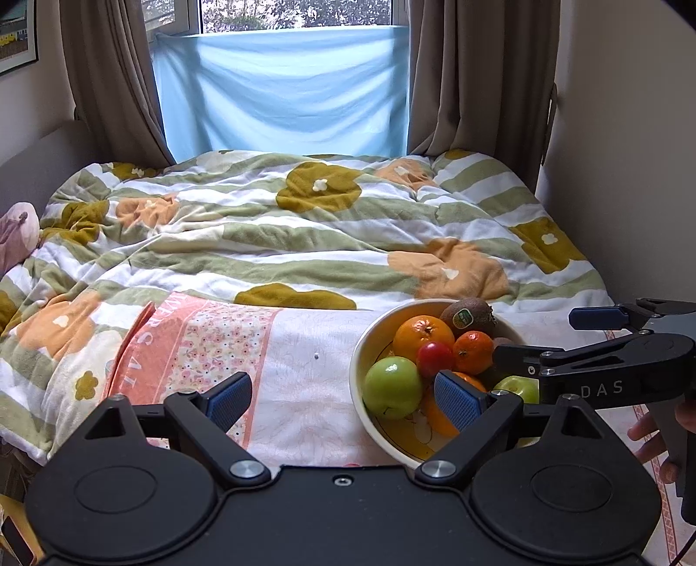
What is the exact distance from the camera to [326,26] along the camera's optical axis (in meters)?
0.984

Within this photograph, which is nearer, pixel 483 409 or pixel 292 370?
pixel 483 409

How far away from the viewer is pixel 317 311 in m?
0.407

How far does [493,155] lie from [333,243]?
85.1 centimetres

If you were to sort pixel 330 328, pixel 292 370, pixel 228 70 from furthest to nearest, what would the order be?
pixel 228 70 → pixel 330 328 → pixel 292 370

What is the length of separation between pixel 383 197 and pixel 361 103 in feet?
2.352

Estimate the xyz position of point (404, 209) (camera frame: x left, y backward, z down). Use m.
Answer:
(-0.159, -0.810, -0.243)

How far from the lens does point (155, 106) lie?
1.091m

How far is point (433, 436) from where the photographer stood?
10.48 inches

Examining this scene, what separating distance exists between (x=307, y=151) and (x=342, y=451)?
1381 millimetres

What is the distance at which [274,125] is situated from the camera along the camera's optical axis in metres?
1.289

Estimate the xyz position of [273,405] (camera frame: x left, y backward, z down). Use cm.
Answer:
(6.7, -29.7, 9.9)

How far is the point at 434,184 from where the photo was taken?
104.6 cm

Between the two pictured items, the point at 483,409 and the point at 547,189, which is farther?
the point at 547,189

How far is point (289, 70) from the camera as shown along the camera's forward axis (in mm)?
1127

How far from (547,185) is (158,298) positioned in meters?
1.467

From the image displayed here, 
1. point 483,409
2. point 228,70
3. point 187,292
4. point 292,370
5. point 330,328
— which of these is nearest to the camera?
point 483,409

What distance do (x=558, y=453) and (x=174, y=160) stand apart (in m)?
1.659

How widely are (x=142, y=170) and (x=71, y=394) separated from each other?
1119 millimetres

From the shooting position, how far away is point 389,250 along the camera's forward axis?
770 mm

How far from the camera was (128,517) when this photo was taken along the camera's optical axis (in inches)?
1.55

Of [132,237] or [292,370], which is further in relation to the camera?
[132,237]

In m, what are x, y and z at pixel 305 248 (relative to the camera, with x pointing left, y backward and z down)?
(0.090, -0.773, -0.130)
